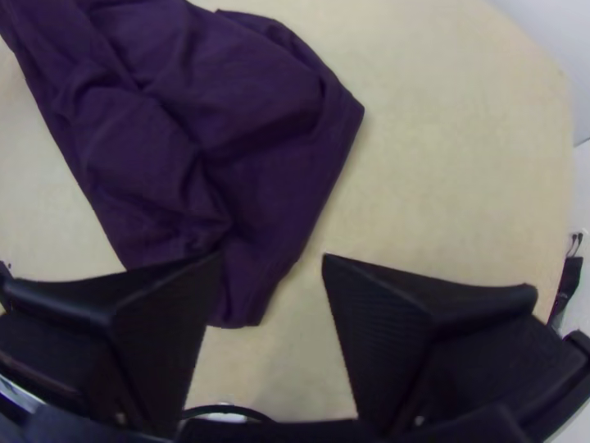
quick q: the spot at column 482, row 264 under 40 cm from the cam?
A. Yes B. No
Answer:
A.
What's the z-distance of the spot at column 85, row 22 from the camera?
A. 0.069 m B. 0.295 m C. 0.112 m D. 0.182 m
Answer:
D.
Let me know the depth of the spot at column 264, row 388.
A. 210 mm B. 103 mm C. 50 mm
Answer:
A.
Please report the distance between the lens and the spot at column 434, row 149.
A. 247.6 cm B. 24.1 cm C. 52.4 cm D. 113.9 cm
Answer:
B.
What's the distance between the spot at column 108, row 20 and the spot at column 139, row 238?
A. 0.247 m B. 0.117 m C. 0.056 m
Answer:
A.
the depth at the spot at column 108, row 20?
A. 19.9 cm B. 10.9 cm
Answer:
A.
